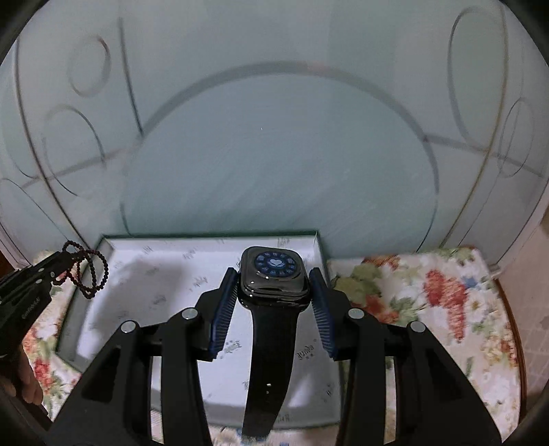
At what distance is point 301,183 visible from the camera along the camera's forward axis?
0.224 metres

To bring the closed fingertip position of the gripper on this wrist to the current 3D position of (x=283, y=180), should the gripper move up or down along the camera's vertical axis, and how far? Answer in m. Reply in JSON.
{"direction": "up", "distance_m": 0.080}

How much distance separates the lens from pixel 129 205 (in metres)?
0.237

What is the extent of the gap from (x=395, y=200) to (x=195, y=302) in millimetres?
271

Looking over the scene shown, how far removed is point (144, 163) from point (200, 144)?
0.240ft

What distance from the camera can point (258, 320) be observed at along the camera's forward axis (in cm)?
10.2

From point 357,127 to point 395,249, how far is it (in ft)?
0.725

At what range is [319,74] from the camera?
0.146 meters

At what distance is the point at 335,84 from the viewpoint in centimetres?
15.1

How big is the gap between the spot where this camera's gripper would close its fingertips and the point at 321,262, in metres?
0.098

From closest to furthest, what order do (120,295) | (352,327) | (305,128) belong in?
(352,327) < (305,128) < (120,295)

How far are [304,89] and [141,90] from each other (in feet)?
0.501

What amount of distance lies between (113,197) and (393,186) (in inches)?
14.28

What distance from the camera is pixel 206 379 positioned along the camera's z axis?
0.492 ft

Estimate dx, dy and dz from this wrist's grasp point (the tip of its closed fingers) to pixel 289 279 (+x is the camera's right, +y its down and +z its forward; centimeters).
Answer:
(0.7, -0.6, -2.0)

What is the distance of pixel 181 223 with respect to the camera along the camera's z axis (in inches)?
10.29

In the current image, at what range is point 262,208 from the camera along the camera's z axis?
0.246m

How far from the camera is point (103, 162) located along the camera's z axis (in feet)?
0.619

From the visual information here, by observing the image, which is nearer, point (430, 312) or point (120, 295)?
point (430, 312)

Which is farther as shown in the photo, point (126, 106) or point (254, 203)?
point (254, 203)

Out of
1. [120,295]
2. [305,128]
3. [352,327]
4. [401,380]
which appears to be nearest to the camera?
[401,380]

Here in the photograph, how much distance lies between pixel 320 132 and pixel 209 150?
0.109m

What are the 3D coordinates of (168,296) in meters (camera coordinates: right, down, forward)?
(-0.124, 0.089, 0.216)

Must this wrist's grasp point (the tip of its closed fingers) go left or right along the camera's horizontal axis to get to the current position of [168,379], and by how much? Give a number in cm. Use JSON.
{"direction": "left", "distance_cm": 3.1}

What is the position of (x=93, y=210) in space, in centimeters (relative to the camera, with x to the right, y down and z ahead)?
(-28.2, -1.7, 23.9)

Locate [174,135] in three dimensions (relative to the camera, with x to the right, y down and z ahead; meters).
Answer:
(-0.099, -0.085, 0.180)

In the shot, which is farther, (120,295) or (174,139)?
(120,295)
